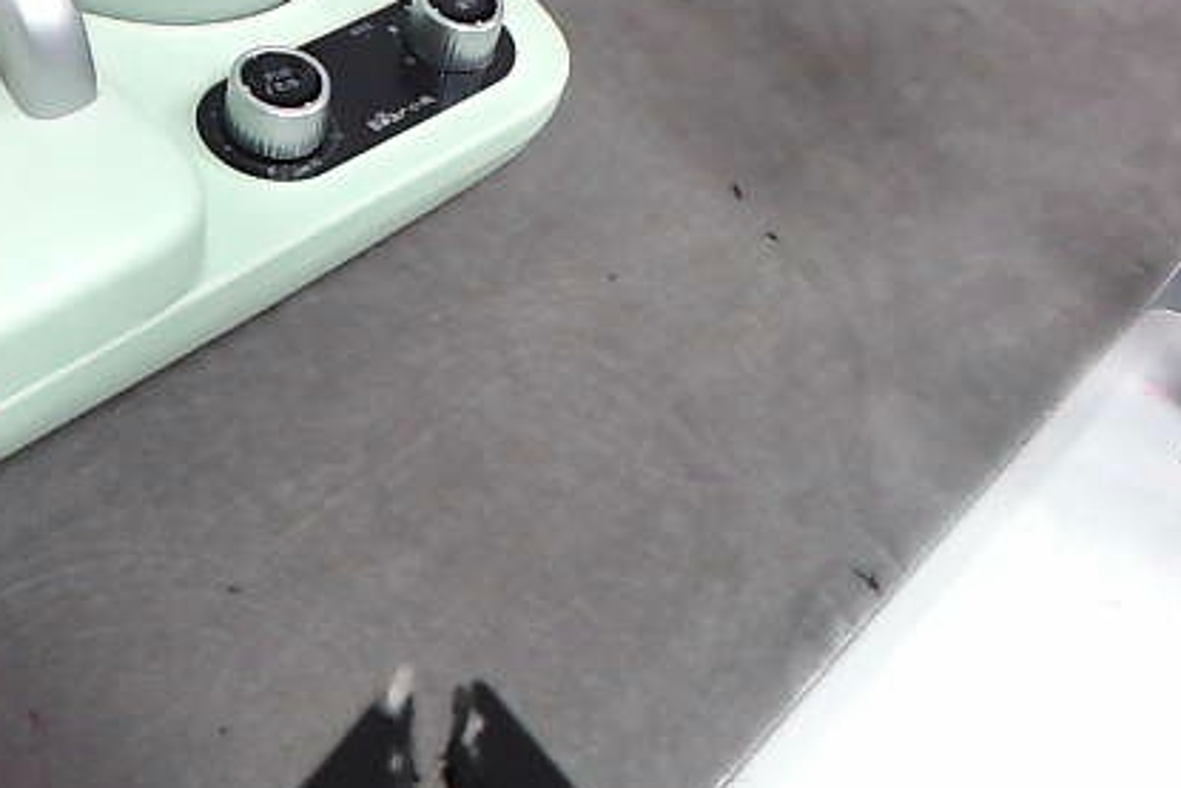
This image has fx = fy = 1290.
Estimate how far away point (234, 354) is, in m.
0.45
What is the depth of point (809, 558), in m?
0.45
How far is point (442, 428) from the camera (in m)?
0.45
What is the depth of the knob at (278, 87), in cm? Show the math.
Real size ≈ 3.8 cm
Endpoints: (278, 49), (278, 160)
Apparent size = 160 - 49 = 111 px
Depth = focal length * real size / apparent size = 1290 * 3.8 / 111 = 44.2 cm
